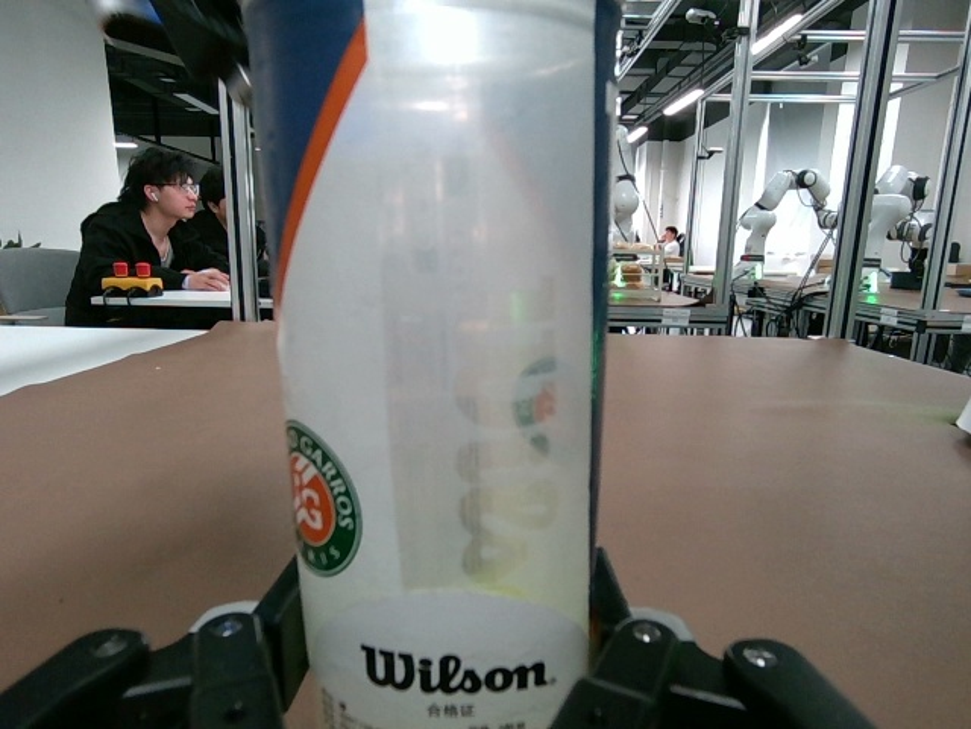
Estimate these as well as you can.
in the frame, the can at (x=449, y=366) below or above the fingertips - above
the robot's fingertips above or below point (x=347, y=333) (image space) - below
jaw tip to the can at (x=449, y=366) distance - 9 cm
